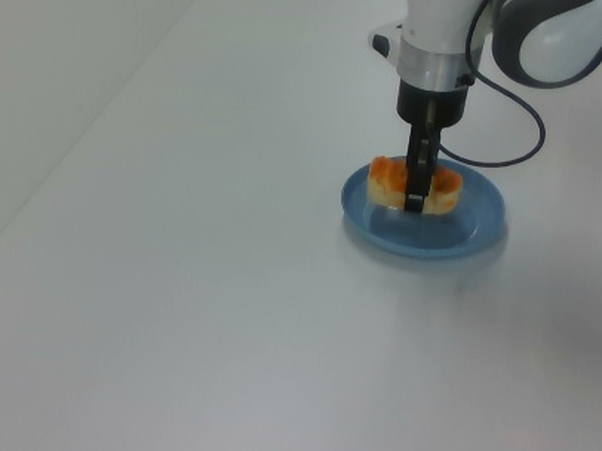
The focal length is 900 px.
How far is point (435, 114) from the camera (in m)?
0.99
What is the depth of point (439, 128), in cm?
100.6
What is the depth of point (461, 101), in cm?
99.6
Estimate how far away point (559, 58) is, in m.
0.83
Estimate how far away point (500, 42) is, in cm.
85.1
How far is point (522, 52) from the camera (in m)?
0.83
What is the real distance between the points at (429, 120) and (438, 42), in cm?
10.1
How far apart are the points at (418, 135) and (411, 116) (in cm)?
2.5
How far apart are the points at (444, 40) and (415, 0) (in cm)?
5.1
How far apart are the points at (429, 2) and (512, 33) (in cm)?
10.4
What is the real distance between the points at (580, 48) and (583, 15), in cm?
3.0
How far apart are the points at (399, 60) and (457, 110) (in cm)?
8.7
